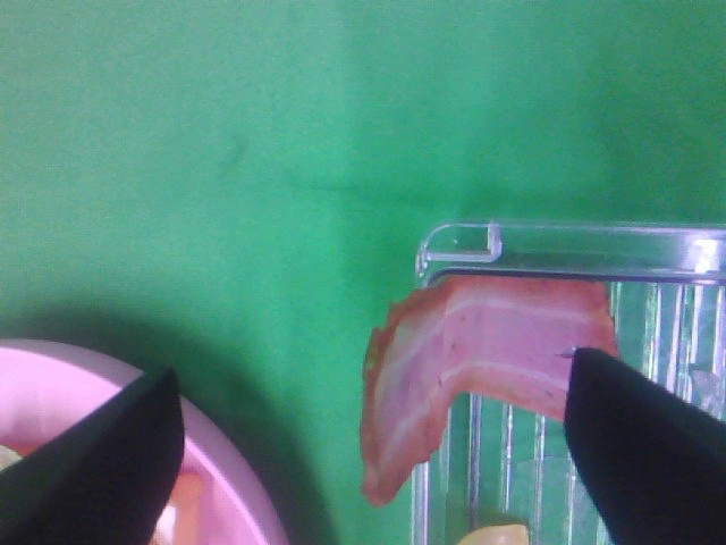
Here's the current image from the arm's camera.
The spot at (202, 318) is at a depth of 21.8 cm.
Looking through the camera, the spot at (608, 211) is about 19.0 cm away.
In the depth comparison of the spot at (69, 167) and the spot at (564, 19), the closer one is the spot at (564, 19).
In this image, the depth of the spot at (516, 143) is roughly 19.3 cm.
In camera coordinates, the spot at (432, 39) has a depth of 19.5 cm.
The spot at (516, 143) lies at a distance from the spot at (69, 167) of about 16.8 cm.
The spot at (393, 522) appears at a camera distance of 21.3 cm.
